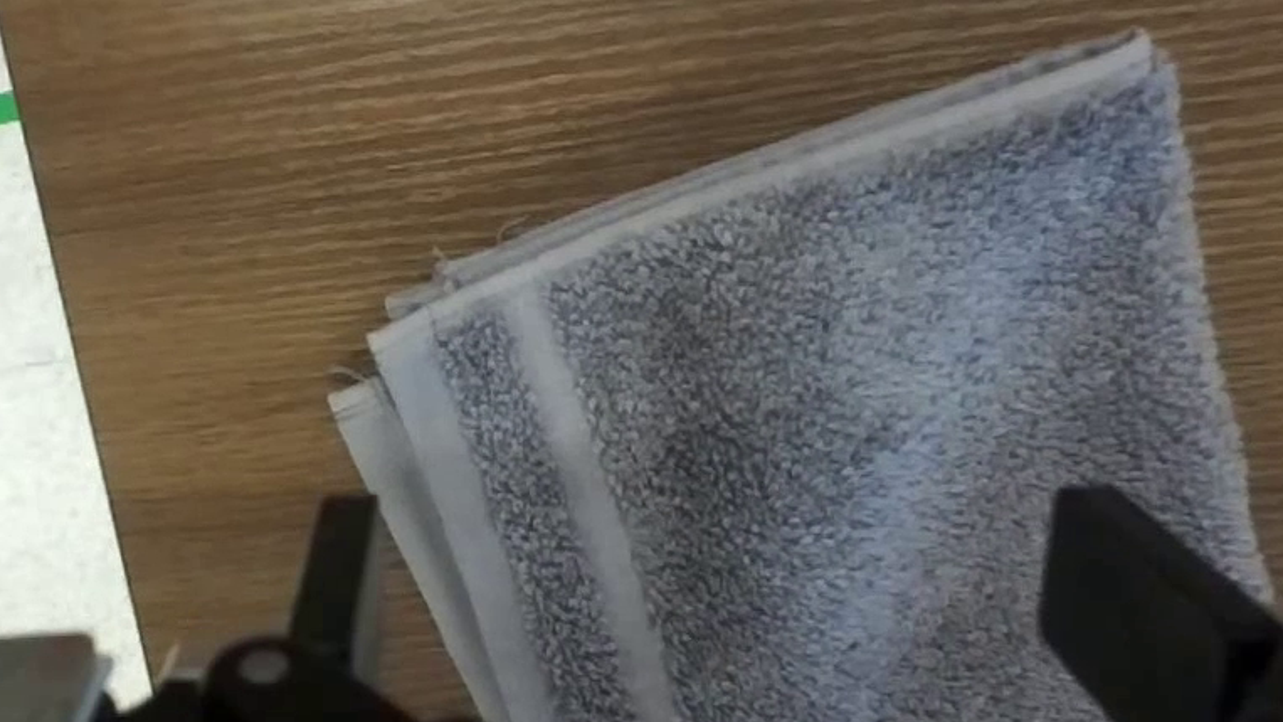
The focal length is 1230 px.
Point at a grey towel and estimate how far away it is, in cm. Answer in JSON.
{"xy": [739, 411], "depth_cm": 28.0}
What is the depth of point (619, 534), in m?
0.289
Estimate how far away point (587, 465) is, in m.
0.287
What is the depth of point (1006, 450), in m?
0.282
